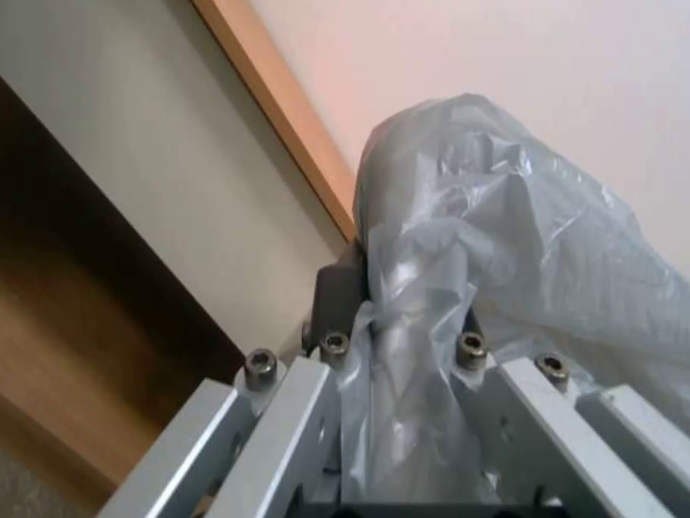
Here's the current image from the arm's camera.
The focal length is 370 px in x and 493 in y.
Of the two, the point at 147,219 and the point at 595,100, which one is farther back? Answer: the point at 595,100
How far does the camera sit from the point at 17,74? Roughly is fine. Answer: about 28 centimetres
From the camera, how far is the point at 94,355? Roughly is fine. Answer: about 51 centimetres
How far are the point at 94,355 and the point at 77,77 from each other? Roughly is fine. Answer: about 33 centimetres
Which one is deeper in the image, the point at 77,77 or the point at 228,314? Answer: the point at 228,314
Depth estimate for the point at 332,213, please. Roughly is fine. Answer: about 33 centimetres
